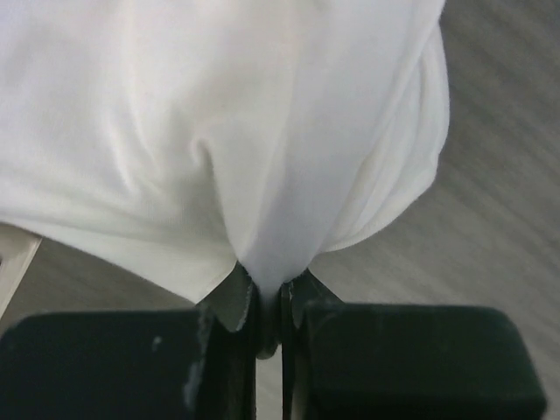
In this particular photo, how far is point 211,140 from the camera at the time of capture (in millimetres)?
137

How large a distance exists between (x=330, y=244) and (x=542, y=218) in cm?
9.4

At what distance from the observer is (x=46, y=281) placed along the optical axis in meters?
0.17

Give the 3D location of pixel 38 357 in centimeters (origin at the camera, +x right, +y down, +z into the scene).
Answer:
(-2.2, 1.3, 3.1)

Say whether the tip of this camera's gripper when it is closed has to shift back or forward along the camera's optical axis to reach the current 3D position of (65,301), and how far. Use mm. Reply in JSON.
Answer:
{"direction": "forward", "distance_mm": 25}

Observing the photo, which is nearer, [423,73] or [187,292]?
[423,73]

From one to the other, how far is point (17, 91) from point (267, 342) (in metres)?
0.15

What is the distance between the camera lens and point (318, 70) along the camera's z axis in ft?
0.40

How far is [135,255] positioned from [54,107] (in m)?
0.07

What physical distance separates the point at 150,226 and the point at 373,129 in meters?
0.10

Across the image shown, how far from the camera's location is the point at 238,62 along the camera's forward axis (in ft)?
0.43

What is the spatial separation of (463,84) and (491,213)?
0.184 feet

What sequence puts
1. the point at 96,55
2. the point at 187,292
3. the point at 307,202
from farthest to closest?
1. the point at 187,292
2. the point at 96,55
3. the point at 307,202

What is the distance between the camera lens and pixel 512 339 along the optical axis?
3.3cm

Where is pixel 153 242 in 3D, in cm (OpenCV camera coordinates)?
(-5.7, 1.4, 15.5)

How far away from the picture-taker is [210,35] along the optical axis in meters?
0.13

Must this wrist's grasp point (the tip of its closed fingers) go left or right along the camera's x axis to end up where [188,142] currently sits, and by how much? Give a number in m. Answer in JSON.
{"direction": "left", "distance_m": 0.035}

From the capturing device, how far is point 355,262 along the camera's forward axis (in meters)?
0.16

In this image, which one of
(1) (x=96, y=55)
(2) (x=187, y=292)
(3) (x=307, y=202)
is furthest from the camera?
(2) (x=187, y=292)

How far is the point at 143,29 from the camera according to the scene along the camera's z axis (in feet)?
0.44

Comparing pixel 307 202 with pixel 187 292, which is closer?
pixel 307 202

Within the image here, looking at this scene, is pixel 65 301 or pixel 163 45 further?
pixel 65 301

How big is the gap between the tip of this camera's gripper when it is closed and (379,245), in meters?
0.05

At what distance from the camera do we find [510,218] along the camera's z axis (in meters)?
0.15

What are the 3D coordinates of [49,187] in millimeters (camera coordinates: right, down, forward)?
(-103, -11, 151)

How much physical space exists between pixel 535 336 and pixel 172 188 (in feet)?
0.61

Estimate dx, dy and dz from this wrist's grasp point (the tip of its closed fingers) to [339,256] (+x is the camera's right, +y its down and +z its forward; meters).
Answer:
(0.030, 0.002, 0.009)
